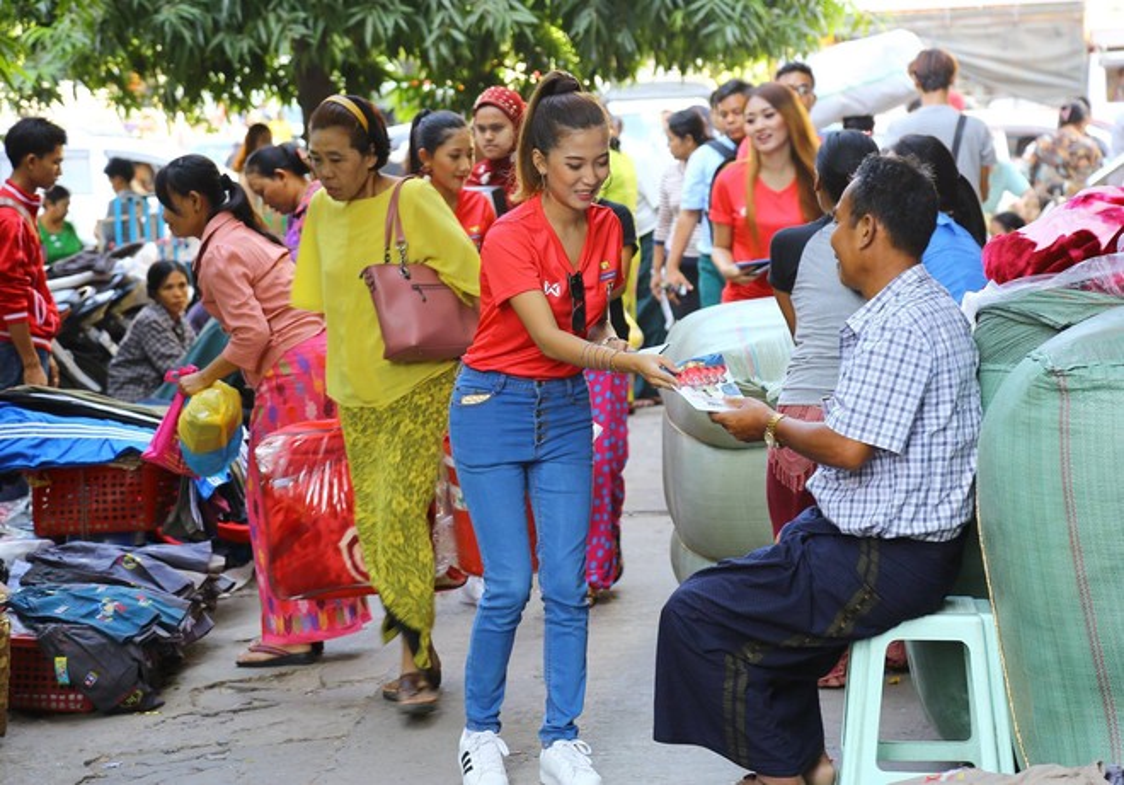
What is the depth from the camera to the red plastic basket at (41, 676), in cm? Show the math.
Edges: (9, 706), (92, 706)
True span parallel to the image plane ≈ 26.3 cm
Span in the image = 92 - 9 = 83 px
Focal length ≈ 1660 px
Distance from the camera = focal length · true span / span in the image = 1660 · 26.3 / 83 = 526.0 cm
